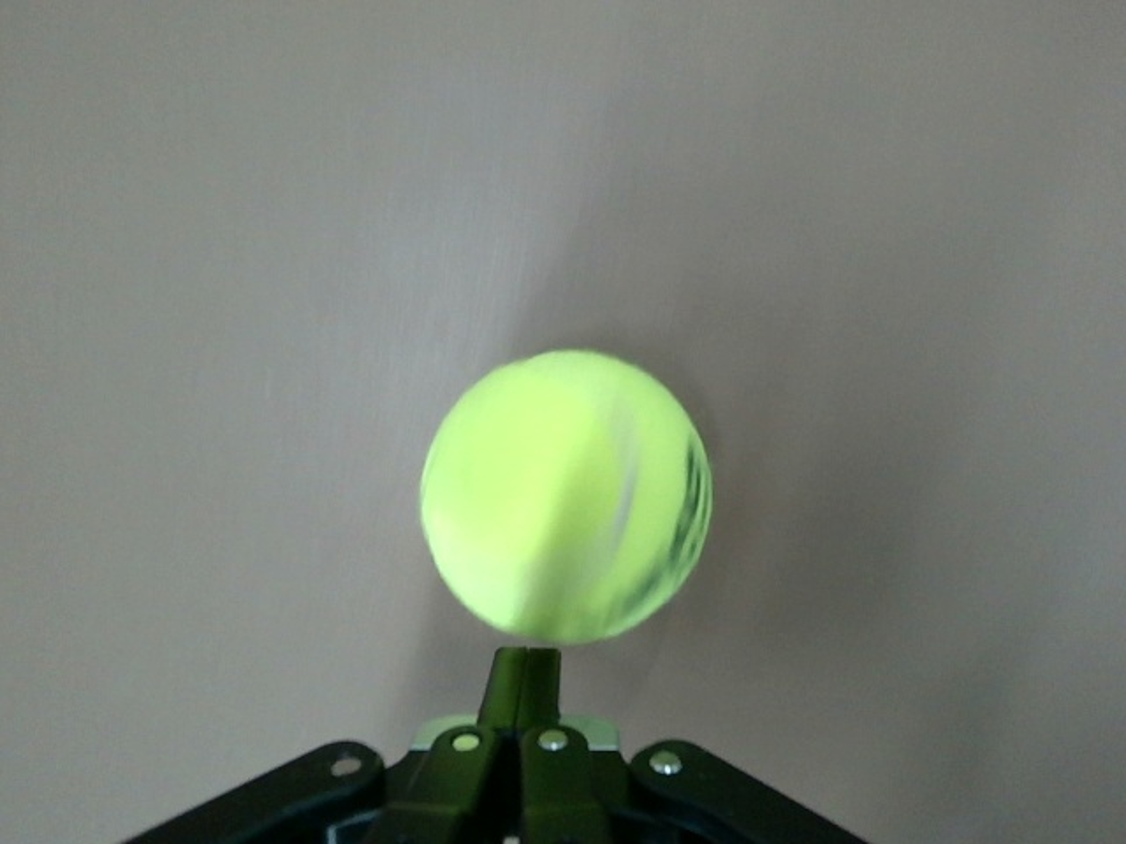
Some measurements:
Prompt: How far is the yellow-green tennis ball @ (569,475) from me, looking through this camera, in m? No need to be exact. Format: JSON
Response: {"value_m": 0.15}

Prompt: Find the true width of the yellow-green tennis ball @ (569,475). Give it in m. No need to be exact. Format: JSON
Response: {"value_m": 0.07}

